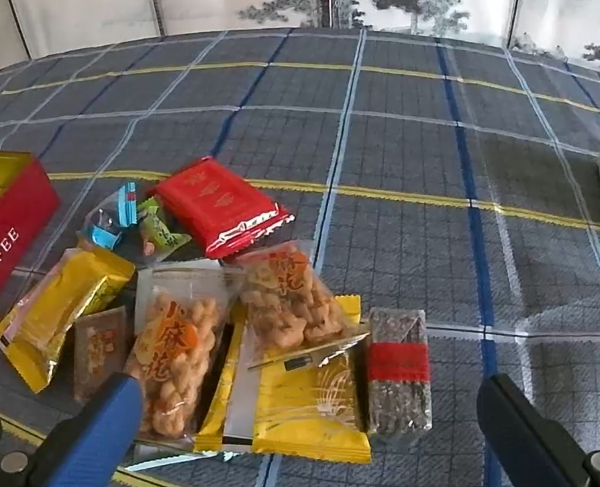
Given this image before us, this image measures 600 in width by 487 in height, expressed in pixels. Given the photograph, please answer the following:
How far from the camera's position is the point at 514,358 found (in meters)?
0.195

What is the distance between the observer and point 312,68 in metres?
0.439

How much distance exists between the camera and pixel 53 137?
386mm

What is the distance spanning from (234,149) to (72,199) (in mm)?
148

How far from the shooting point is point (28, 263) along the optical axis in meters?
0.265

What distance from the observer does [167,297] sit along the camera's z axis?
7.78 inches

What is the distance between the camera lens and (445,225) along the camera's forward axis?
0.265 meters

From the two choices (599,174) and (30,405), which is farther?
(599,174)

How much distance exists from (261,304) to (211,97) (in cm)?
29.0

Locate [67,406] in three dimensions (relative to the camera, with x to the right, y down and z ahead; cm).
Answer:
(-13.2, 9.1, 19.0)

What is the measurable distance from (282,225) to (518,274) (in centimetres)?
15.9

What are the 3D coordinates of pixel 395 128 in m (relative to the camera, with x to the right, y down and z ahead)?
(0.085, -0.103, 0.346)

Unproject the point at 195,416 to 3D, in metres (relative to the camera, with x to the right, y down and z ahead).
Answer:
(-0.046, 0.075, 0.163)

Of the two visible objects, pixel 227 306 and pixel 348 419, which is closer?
pixel 348 419

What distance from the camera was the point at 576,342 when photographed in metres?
0.192

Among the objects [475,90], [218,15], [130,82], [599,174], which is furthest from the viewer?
[218,15]

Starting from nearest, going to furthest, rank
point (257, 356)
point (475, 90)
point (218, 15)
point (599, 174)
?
point (257, 356) < point (599, 174) < point (475, 90) < point (218, 15)

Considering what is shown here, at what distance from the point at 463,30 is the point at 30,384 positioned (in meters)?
1.131

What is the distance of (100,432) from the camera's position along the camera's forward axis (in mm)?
77

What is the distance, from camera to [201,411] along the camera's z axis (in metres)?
0.165

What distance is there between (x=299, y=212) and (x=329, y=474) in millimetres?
172

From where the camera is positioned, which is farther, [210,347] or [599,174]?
[599,174]

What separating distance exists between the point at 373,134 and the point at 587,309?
0.223 m
